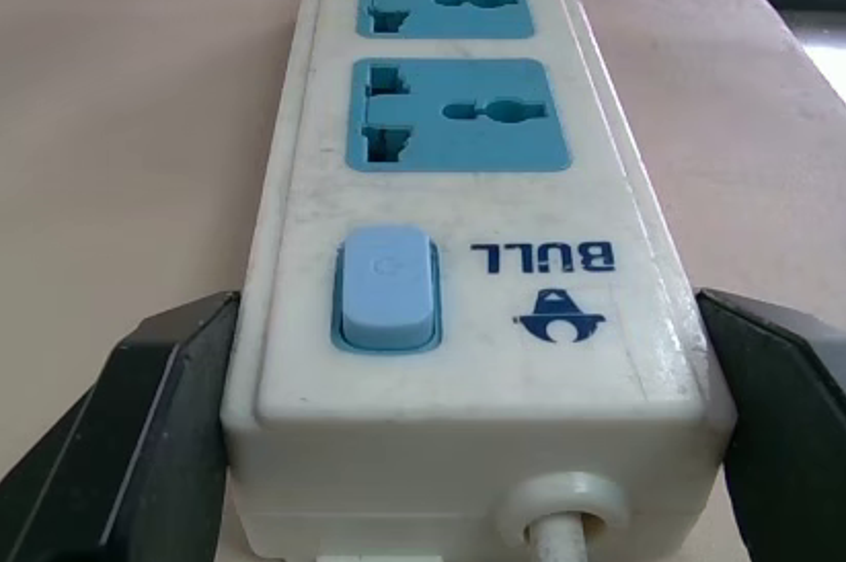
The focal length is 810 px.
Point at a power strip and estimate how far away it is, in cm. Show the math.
Location: (460, 214)
Edges: (243, 296), (648, 181)
Apparent span = sqrt((648 - 243)^2 + (296 - 181)^2) = 421 px
Physical span: about 5.9 cm
Depth = focal length * physical span / apparent span = 810 * 5.9 / 421 = 11.4 cm
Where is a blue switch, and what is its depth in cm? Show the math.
Location: (387, 288)
Edges: (335, 289), (438, 289)
Apparent span = 438 - 335 = 103 px
Physical span: about 1.2 cm
Depth = focal length * physical span / apparent span = 810 * 1.2 / 103 = 9.4 cm
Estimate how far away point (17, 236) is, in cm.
15.5
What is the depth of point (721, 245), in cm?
16.3
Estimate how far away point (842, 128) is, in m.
0.197
